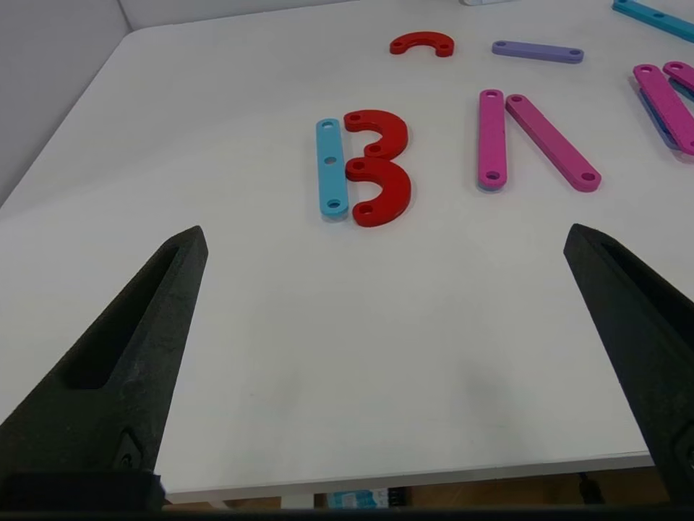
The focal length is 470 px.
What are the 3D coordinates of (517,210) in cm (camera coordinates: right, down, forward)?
(11.3, -3.3, 30.8)

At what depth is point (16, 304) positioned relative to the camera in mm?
306

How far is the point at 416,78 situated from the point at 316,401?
0.333m

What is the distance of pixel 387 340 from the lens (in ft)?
0.833

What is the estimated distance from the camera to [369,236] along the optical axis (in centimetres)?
30.9

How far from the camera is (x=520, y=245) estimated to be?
11.30 inches

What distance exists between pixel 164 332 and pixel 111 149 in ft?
1.289

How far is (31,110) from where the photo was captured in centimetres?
43.3

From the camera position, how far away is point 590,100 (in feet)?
1.259

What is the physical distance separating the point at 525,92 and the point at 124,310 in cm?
40.2

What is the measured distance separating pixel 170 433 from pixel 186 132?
0.948 ft

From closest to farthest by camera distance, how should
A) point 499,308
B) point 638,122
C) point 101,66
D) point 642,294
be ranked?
1. point 642,294
2. point 499,308
3. point 638,122
4. point 101,66

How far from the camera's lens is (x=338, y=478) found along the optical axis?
20.9 cm

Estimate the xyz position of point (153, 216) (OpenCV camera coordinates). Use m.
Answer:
(-0.144, -0.033, 0.349)

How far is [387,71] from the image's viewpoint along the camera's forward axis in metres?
0.461

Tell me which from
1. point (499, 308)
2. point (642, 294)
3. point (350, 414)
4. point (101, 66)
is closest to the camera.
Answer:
point (642, 294)

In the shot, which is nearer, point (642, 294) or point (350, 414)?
point (642, 294)

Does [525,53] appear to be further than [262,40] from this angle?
No

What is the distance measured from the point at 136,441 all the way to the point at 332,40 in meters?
0.531

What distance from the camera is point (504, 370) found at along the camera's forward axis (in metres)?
0.234

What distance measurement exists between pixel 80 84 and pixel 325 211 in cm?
38.0

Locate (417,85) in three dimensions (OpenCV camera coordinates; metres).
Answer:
(0.066, -0.163, 0.433)

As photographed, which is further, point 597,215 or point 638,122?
point 638,122
